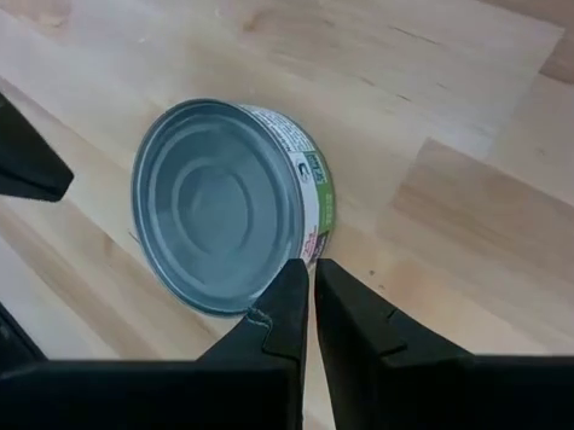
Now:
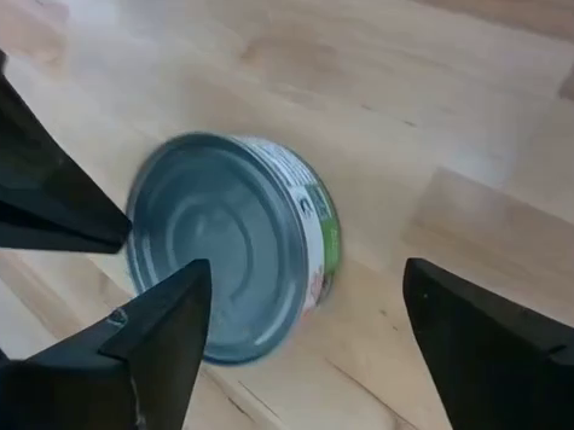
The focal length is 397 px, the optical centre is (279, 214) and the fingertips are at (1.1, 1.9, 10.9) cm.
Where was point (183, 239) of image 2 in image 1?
[188, 199]
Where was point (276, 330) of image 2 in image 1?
[268, 285]
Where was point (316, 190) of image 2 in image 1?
[313, 156]
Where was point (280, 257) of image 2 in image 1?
[279, 218]
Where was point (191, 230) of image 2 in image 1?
[196, 190]
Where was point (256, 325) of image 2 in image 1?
[254, 281]
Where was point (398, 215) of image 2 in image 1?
[388, 182]
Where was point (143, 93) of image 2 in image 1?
[149, 60]
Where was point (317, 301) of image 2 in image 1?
[310, 258]
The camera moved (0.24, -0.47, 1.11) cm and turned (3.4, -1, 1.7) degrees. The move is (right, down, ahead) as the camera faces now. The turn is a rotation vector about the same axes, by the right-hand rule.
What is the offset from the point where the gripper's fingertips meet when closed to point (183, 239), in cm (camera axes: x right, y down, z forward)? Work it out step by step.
In image 1: (188, 199)
Lens distortion: small
Corrected for the turn = (188, 199) rotated by (-3.4, 1, -1.7) degrees = (195, 225)
Shift in y = 225 - 239 = -14 px
Pixels from centre = 225 - 214 = 11 px
Depth = (focal length * move down - pixels from centre * move ahead) / shift = (397 * (-0.47) - 11 * 1.11) / (-14) = (-186.59 - 12.21) / (-14) = -198.8 / (-14) = 14.2 cm
Right of the camera = (x - centre x) * depth / focal length = (183 - 279) * 14.2 / 397 = -3.4 cm
Down from the camera = (y - centre y) * depth / focal length = (239 - 214) * 14.2 / 397 = 0.9 cm
From the fingertips = (right, down, depth) - fingertips = (-3.4, 0.9, 14.2) - (1.1, 1.9, 10.9) = (-4.5, -1.0, 3.3) cm
Between the fingers? no
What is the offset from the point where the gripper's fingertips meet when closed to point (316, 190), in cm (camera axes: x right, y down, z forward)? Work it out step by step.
In image 1: (313, 156)
Lens distortion: small
Corrected for the turn = (313, 156) rotated by (-3.4, 1, -1.7) degrees = (318, 179)
Shift in y = 179 - 190 = -11 px
Pixels from centre = 179 - 214 = -35 px
Depth = (focal length * move down - pixels from centre * move ahead) / shift = (397 * (-0.47) - (-35) * 1.11) / (-11) = (-186.59 - (-38.85)) / (-11) = -147.74 / (-11) = 13.4 cm
Right of the camera = (x - centre x) * depth / focal length = (316 - 279) * 13.4 / 397 = 1.2 cm
Down from the camera = (y - centre y) * depth / focal length = (190 - 214) * 13.4 / 397 = -0.8 cm
From the fingertips = (right, down, depth) - fingertips = (1.2, -0.8, 13.4) - (1.1, 1.9, 10.9) = (0.1, -2.7, 2.5) cm
Between the fingers? no
